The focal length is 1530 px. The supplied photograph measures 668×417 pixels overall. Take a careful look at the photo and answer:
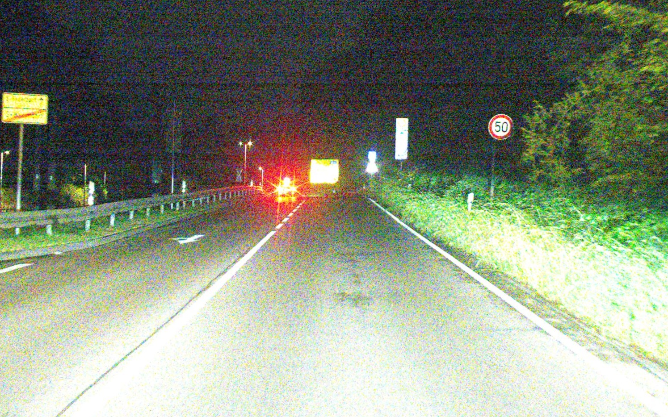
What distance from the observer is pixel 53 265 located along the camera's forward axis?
2544 centimetres

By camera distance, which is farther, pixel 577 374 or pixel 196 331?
pixel 196 331

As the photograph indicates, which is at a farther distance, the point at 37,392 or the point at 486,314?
the point at 486,314

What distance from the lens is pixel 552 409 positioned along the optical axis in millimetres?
9974

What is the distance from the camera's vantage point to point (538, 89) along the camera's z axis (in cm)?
3807

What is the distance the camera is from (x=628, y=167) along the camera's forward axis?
2013 cm

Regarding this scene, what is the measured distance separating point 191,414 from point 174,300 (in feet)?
28.5

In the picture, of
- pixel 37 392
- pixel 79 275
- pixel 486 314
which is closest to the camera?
pixel 37 392

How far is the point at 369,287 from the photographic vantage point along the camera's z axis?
800 inches

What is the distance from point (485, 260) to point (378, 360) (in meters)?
13.6

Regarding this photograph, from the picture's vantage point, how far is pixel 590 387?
10.9m

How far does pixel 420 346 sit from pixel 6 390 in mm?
4056

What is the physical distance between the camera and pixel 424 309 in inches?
667

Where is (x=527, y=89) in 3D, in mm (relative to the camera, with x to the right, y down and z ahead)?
(4965, -3021, 39115)

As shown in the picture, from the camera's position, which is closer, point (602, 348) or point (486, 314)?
point (602, 348)

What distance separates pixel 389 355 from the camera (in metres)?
12.7

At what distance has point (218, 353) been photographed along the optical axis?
12796 millimetres

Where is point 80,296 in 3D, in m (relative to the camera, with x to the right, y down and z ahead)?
(-3.11, 1.07, 18.81)

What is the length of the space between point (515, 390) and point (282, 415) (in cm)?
194

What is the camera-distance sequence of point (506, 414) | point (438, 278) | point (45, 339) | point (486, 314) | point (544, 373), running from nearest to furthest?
1. point (506, 414)
2. point (544, 373)
3. point (45, 339)
4. point (486, 314)
5. point (438, 278)

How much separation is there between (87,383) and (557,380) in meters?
3.42

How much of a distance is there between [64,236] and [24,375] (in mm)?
20028

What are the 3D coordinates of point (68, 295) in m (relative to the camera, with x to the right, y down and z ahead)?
(-3.31, 1.08, 19.14)
